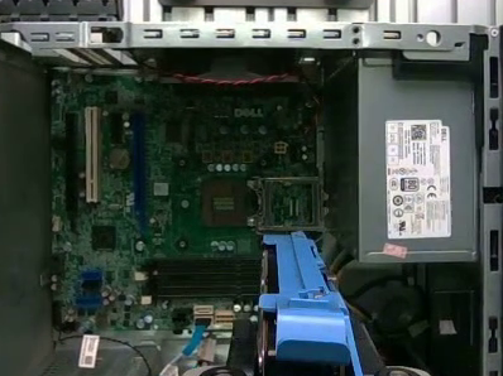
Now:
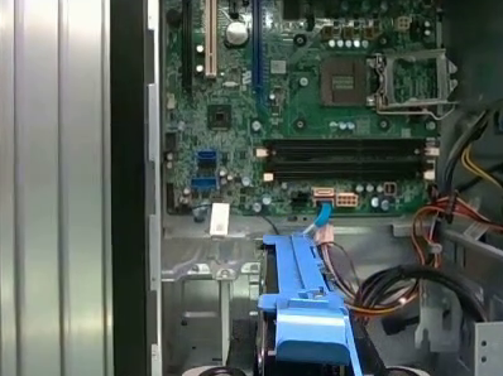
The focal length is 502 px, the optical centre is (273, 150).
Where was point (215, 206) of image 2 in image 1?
[85, 338]
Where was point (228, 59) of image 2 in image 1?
[112, 182]
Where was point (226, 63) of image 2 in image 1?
[110, 186]
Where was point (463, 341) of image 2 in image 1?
out of view
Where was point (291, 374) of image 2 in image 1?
on the gripper
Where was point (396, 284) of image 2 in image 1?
out of view
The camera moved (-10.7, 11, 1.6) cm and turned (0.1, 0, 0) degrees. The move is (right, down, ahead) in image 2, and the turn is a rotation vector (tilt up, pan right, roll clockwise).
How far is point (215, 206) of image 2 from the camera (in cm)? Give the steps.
Same point in image 1: (85, 338)
Lens distortion: small
With the camera's turn undone = (85, 338) rotated by (-0.1, 0, 0) degrees = (85, 339)
Parallax in y = 339 - 206 = 133 px
Pixels from centre = 339 - 150 = 189 px
Depth = (focal length · move down - pixels from centre · move ahead) / parallax = (502 · 11 - 189 · 1.6) / 133 = (5522 - 302.4) / 133 = 5219.6 / 133 = 39.2 cm
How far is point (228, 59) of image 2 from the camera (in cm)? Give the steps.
Same point in image 1: (112, 182)
Lens distortion: small
With the camera's turn undone = (112, 182) rotated by (-0.1, 0, 0) degrees = (112, 183)
Parallax in y = 183 - 59 = 124 px
Pixels from centre = 183 - 150 = 33 px
Depth = (focal length · move down - pixels from centre · move ahead) / parallax = (502 · 11 - 33 · 1.6) / 124 = (5522 - 52.8) / 124 = 5469.2 / 124 = 44.1 cm
